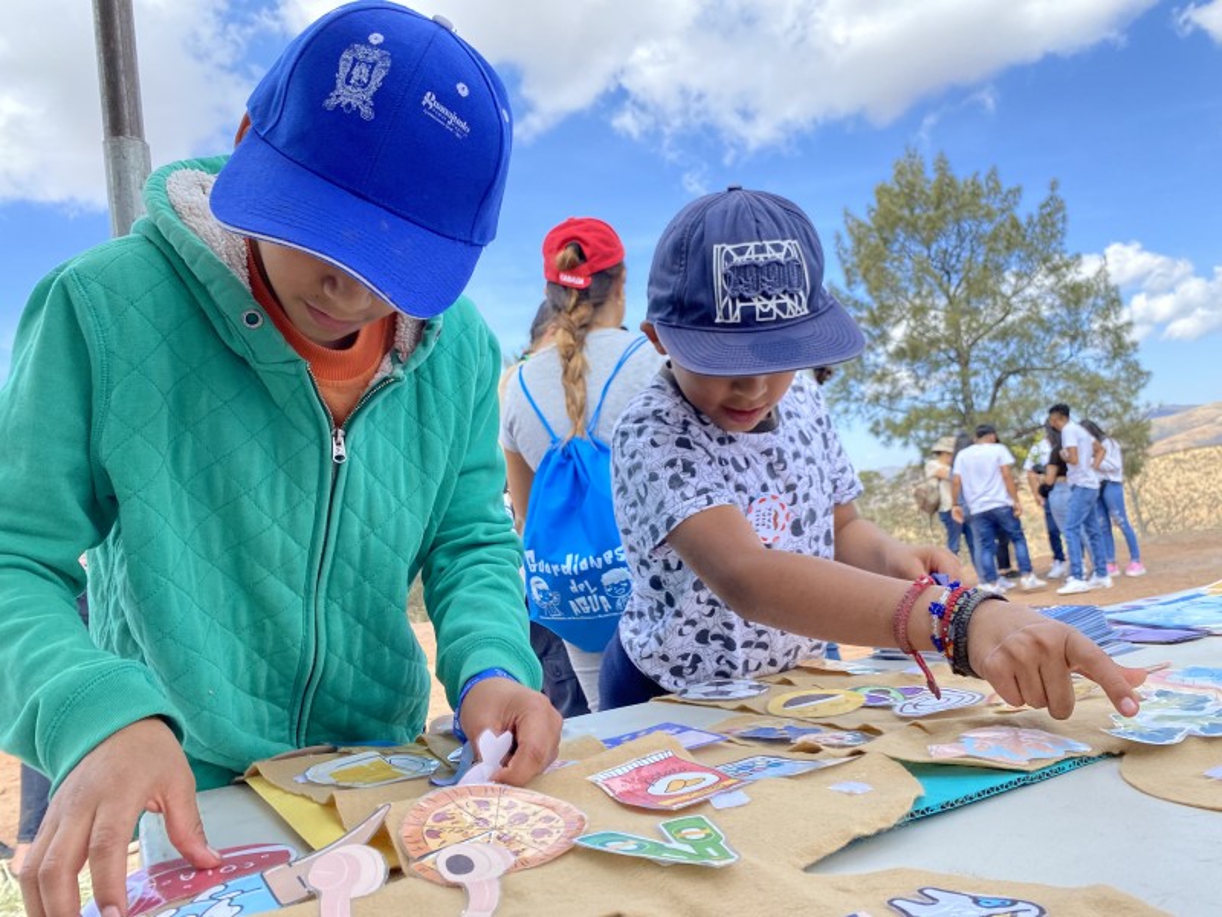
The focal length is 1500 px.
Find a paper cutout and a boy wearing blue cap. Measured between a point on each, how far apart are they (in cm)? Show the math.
Paper cutout: at (489, 826), depth ≈ 118.2 cm
Boy wearing blue cap: at (779, 491), depth ≈ 177.6 cm
Offset in the image plane ≈ 38.7 cm
Depth offset = 177.6 - 118.2 = 59.4 cm
Total distance = sqrt(offset in the image plane^2 + depth offset^2) = sqrt(38.7^2 + 59.4^2) = 70.9 cm
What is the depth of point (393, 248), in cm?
127.2
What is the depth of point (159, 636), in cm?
136.7
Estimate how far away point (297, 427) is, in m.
1.413
